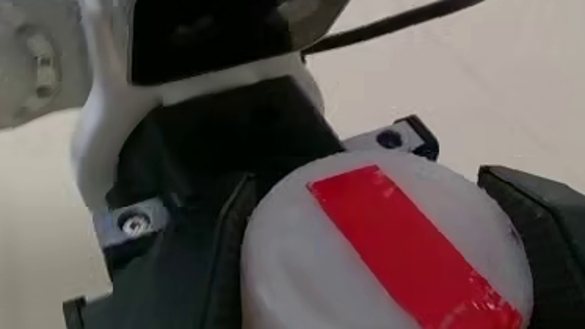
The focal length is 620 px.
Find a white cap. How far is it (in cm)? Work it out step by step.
Pixel: (375, 295)
Opposite edges: (243, 311), (530, 311)
Span in pixels = 530 - 243 = 287 px
Real span ≈ 3.5 cm
Distance from the camera = focal length × real span / span in pixels = 620 × 3.5 / 287 = 7.6 cm
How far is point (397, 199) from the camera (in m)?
0.085
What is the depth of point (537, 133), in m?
0.372
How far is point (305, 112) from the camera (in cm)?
13.6
